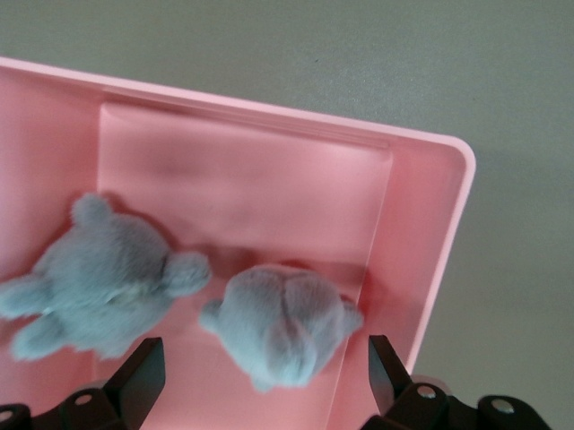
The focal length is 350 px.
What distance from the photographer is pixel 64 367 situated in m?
0.273

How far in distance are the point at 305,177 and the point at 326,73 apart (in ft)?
0.244

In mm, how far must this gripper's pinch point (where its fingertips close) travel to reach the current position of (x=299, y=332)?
36

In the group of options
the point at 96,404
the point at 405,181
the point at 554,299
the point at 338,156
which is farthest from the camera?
the point at 554,299

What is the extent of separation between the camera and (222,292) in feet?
0.937

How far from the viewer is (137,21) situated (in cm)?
23.5

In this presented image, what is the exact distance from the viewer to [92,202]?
234 millimetres

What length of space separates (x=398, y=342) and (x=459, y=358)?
133 millimetres

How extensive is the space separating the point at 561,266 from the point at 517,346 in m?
0.076

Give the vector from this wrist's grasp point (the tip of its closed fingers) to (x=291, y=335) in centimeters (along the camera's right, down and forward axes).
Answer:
(1.2, 0.7, 3.1)

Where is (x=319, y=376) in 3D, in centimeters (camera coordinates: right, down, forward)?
(2.7, 14.1, 30.3)

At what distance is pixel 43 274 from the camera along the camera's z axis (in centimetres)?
20.4

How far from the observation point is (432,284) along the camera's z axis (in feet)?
0.568

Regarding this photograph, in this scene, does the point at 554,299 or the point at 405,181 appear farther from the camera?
the point at 554,299

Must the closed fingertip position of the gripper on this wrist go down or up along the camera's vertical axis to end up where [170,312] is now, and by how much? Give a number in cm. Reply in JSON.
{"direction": "down", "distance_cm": 2.1}

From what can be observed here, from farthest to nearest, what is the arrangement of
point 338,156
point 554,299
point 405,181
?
point 554,299 > point 338,156 > point 405,181

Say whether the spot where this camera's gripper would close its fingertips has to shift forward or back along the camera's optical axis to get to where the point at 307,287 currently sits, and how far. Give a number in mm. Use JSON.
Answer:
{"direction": "forward", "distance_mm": 64}

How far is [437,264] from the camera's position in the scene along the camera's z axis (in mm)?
171

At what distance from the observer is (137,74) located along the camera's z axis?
9.62 inches

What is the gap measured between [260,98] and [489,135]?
0.165 meters

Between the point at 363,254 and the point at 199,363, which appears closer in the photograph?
the point at 363,254

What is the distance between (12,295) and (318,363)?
0.585 ft

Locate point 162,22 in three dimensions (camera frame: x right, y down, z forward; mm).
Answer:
(-86, -132, 235)

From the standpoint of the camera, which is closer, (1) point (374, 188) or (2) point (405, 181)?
(2) point (405, 181)

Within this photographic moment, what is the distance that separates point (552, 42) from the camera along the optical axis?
0.753 ft

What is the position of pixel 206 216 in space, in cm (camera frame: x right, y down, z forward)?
(-6.4, 0.0, 26.9)

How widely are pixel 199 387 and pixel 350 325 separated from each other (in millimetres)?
155
